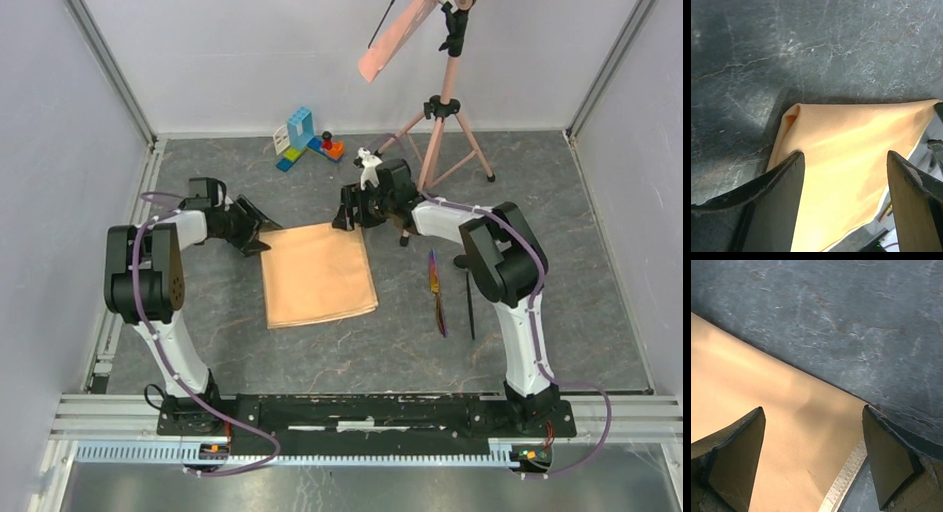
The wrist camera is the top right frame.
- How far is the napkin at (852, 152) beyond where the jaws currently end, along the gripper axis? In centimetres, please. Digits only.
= 3.0
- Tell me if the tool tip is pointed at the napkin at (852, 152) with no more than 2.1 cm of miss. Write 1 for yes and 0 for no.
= 0
